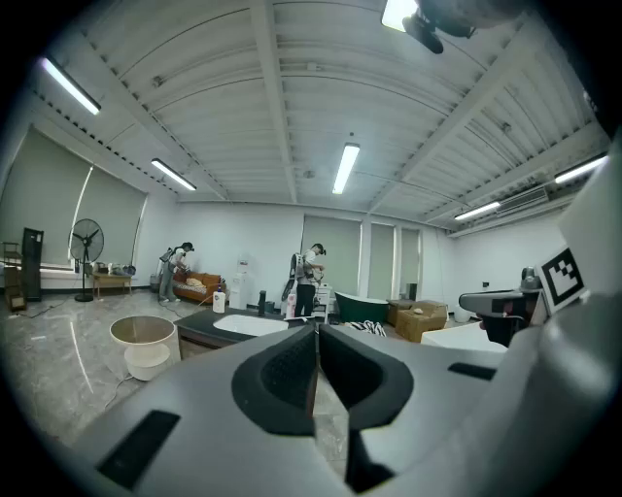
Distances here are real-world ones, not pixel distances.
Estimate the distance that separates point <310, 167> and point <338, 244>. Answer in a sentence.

The real-world distance between point <310, 167> and point <338, 244> is approximately 2.08 m.

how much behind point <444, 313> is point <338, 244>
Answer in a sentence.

Measured from the camera, point <338, 244> sits behind point <444, 313> by 1.71 m.

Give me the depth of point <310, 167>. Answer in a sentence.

Point <310, 167> appears at a camera distance of 2.04 m.

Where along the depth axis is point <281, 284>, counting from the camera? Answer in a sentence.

The estimated depth of point <281, 284> from the camera is 3.36 m.

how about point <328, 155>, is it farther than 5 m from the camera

No.

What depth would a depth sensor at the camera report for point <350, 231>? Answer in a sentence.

From the lens, point <350, 231> is about 3.72 m away.

